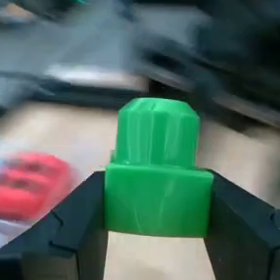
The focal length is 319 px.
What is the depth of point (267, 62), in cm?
19.2
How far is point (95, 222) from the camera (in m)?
0.077
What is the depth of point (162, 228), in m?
0.090
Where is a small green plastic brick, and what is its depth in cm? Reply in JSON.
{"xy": [156, 176], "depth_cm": 8.9}
